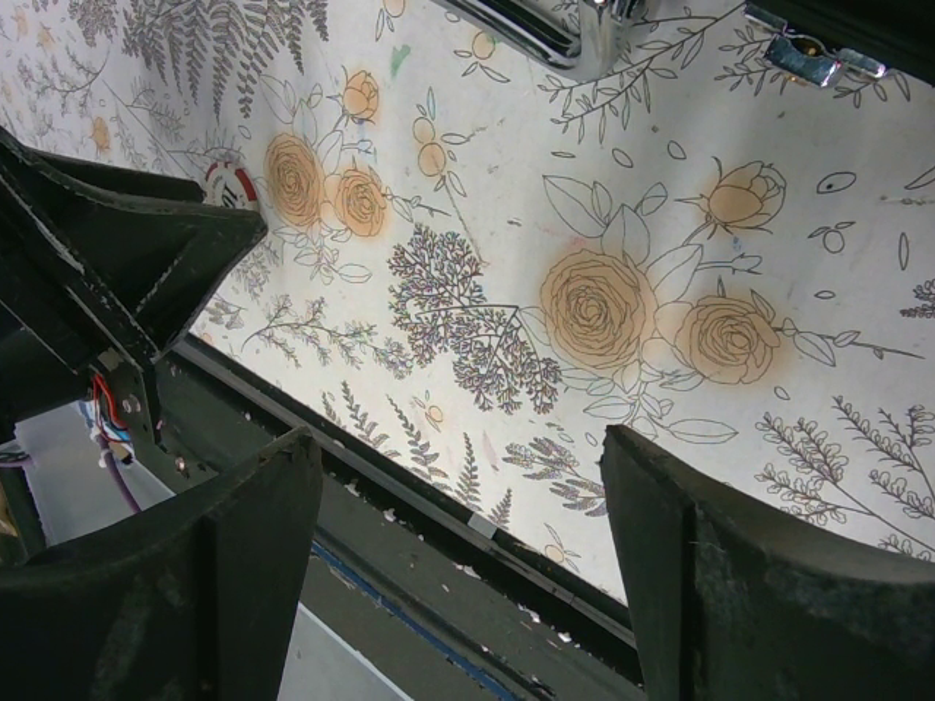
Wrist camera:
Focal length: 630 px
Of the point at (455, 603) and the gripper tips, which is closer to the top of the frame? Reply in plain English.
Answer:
The gripper tips are closer to the top edge than the point at (455, 603).
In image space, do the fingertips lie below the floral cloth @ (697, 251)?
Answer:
Yes.
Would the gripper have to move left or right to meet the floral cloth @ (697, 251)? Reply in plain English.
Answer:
For the floral cloth @ (697, 251), it's right.
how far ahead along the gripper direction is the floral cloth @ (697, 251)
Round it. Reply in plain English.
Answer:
Roughly 0.05 metres ahead of the tips.
